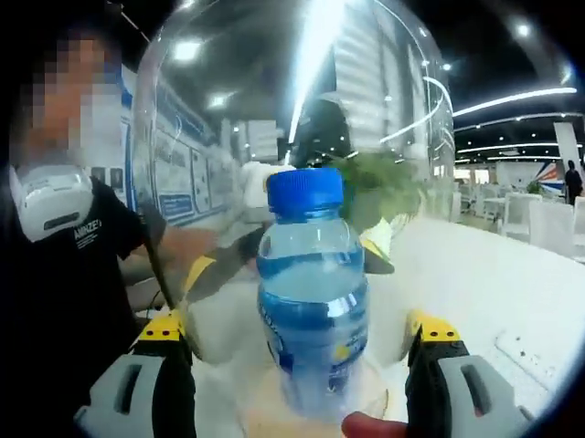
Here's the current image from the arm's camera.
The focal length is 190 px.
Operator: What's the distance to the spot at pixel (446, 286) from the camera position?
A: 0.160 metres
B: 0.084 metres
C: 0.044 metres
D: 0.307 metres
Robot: D
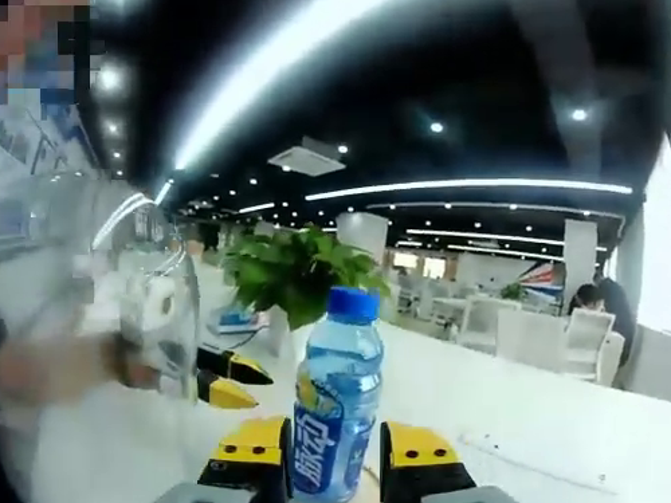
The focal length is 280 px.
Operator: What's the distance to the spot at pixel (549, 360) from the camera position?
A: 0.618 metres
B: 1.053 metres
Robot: B
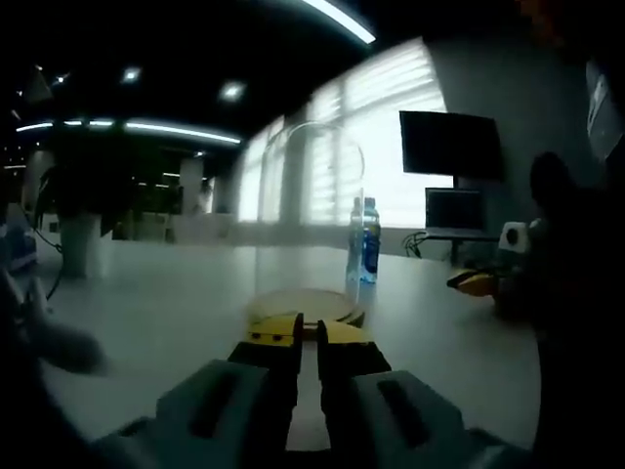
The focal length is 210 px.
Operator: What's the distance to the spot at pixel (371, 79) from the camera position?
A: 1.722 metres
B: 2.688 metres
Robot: A
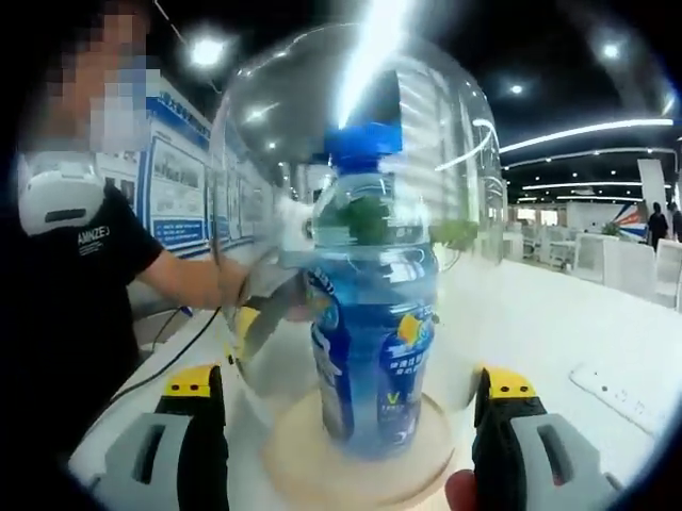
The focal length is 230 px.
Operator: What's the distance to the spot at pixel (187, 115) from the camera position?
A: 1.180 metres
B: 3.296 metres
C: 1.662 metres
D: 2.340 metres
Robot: C
